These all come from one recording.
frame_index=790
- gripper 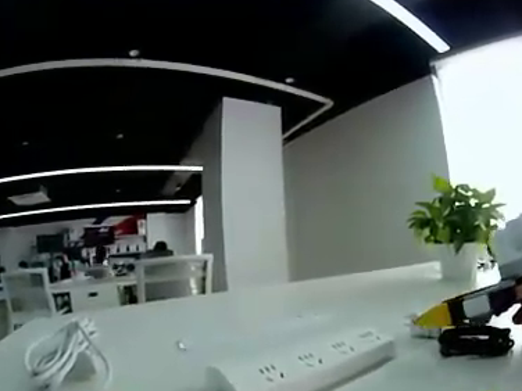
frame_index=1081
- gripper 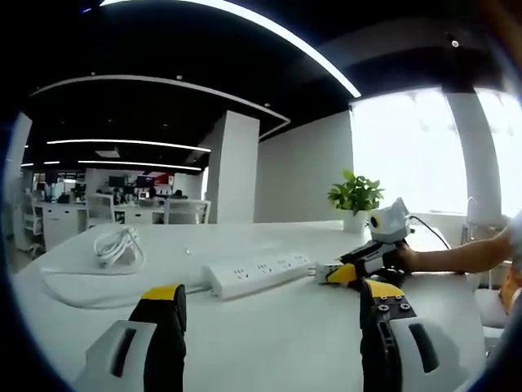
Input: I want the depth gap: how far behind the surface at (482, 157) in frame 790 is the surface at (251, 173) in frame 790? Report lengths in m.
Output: 1.17
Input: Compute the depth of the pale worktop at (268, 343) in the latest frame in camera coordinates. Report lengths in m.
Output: 0.13
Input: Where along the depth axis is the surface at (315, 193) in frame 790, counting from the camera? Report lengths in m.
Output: 3.52
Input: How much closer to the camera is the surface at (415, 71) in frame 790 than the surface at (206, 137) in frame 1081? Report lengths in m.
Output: 1.38
